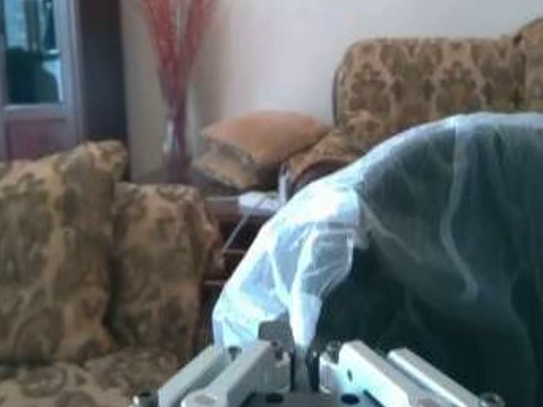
Does point [244, 32] sit beyond the 1 meter mark from the camera? Answer yes or no. Yes
Give me the depth of the bagged bin at [521, 300]. Tell me briefly. 0.25 meters or so.
Which is further off, point [233, 70] or point [195, 179]? Tell me briefly. Point [233, 70] is farther.
From the camera, how far is point [193, 48]? Tell me briefly. The depth is 2.51 meters.
Taking 0.99 meters as the threshold, is point [163, 19] beyond it from the camera? Answer yes or no. Yes
Find the real distance, not the image one, between the bagged bin at [521, 300] and point [244, 32]. Tell me briefly. Roughly 2.43 meters in a straight line.
Please determine whether point [496, 208] is closer to the camera than point [371, 92]. Answer yes or no. Yes
